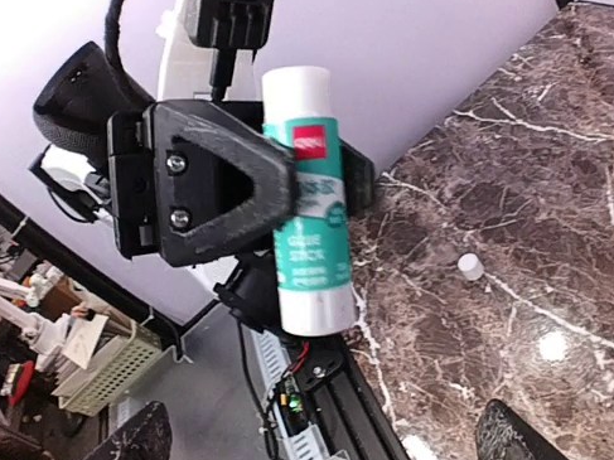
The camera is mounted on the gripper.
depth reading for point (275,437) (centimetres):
50.1
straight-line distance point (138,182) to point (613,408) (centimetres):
39.0
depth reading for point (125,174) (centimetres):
16.3
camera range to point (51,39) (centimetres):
49.3
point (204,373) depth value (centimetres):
67.3
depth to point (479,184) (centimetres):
54.4
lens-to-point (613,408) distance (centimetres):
28.3
